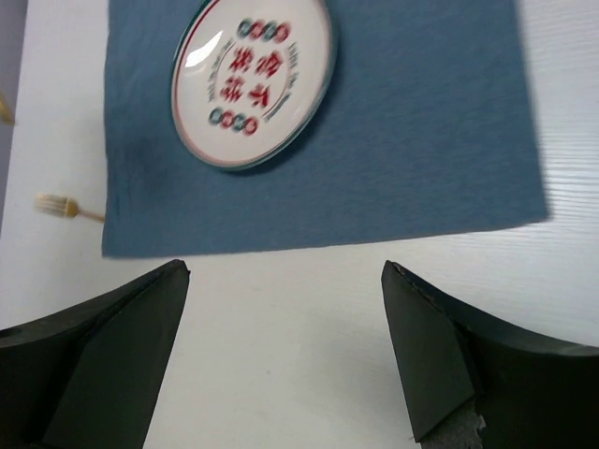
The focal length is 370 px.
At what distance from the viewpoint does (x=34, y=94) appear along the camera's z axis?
0.61 m

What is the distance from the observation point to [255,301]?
14.05 inches

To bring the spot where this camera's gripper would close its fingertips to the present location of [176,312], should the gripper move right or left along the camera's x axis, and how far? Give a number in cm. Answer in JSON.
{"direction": "left", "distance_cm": 4.0}

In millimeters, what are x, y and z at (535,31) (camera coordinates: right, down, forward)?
(166, -140, 255)

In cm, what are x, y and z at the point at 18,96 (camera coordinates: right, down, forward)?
(-49.4, -23.4, 63.5)

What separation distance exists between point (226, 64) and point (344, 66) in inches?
5.45

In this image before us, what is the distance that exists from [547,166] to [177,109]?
0.35 metres

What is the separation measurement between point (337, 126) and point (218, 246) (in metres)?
0.17

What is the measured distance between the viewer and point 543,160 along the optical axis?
0.811ft

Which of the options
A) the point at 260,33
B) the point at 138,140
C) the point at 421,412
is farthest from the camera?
the point at 138,140

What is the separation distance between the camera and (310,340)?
325 millimetres

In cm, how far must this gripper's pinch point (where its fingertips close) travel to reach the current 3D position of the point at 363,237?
16.7

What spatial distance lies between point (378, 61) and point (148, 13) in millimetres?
332

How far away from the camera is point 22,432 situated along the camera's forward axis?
0.07 m

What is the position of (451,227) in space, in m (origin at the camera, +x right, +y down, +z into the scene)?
(0.113, -0.002, 0.272)

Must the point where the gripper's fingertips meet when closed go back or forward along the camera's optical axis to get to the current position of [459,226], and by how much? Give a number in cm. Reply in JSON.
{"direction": "forward", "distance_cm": 12.0}

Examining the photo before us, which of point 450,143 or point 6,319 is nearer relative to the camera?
point 450,143

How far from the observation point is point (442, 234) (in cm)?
27.6

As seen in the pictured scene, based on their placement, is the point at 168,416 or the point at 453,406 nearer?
the point at 453,406

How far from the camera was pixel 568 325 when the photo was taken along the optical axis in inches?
9.21

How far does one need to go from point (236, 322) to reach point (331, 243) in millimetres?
130

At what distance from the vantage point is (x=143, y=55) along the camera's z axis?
0.46m

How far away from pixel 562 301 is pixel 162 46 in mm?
483

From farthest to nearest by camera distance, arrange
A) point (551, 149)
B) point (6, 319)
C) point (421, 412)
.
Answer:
point (6, 319), point (551, 149), point (421, 412)

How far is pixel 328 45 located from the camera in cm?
31.6

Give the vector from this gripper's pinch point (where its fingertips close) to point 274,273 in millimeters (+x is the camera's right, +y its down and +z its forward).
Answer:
(-18, 25, 199)

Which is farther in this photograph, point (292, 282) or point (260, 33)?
point (260, 33)
